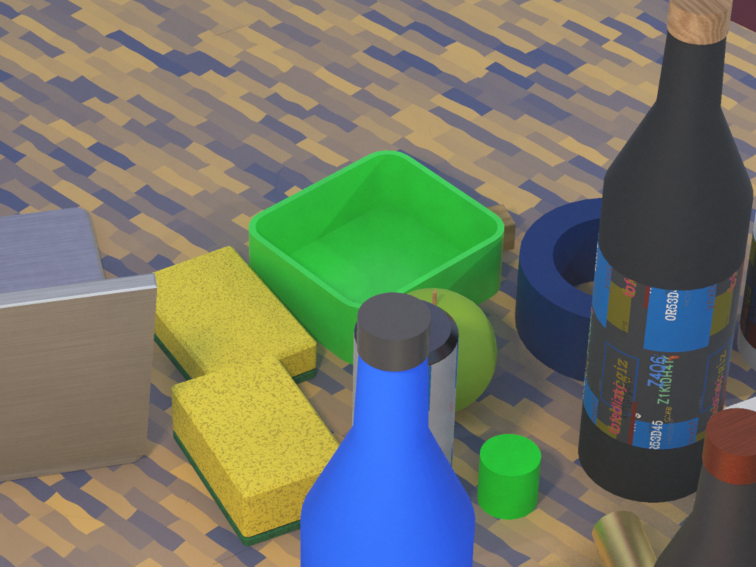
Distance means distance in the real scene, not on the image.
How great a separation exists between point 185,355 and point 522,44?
402mm

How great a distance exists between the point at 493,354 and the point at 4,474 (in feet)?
0.904

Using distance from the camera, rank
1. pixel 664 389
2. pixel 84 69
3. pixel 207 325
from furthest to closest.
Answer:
1. pixel 84 69
2. pixel 207 325
3. pixel 664 389

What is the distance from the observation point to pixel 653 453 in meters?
1.364

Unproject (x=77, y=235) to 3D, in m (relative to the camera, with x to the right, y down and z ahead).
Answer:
(-0.180, -0.029, 1.536)

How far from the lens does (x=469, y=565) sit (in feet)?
3.657

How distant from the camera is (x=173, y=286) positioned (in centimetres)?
147.7

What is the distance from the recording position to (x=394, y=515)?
3.526 ft

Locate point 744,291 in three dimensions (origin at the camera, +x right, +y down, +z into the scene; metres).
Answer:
(0.210, 0.004, 1.465)

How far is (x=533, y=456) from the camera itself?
4.482 ft

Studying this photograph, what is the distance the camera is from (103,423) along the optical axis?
135.0 cm

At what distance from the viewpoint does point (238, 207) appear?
157.9cm

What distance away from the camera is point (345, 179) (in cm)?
154.1

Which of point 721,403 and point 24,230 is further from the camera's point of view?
point 24,230

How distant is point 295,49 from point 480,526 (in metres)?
0.460

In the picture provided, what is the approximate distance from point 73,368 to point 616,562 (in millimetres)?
297

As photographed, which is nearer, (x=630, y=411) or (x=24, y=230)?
(x=630, y=411)

